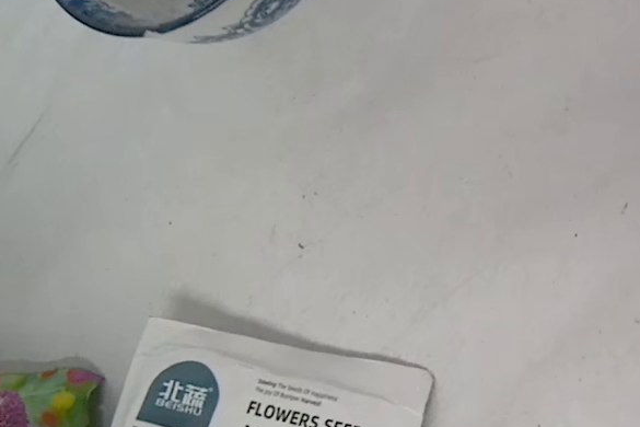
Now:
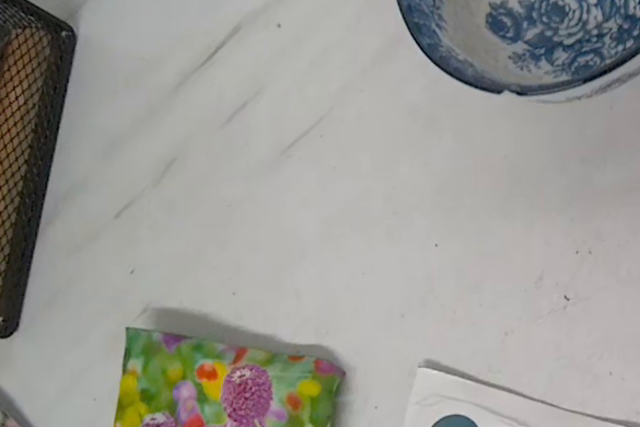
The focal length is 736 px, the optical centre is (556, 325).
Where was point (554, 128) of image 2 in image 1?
[259, 71]
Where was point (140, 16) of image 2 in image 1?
out of view
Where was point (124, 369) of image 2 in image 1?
out of view
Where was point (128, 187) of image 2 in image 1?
out of view
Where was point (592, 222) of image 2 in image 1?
[312, 162]
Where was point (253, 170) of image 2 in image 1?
out of view
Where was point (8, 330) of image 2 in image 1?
out of view
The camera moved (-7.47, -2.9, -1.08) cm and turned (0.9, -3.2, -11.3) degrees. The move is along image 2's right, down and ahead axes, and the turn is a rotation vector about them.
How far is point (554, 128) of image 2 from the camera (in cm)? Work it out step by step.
Match in image 1: (259, 71)
Lens distortion: small, but non-square pixels can throw off triangulation
Estimated depth ≈ 29.3 cm
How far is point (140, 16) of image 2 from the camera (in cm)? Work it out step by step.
Match in image 1: out of view, so can't triangulate
Estimated depth ≈ 39.0 cm
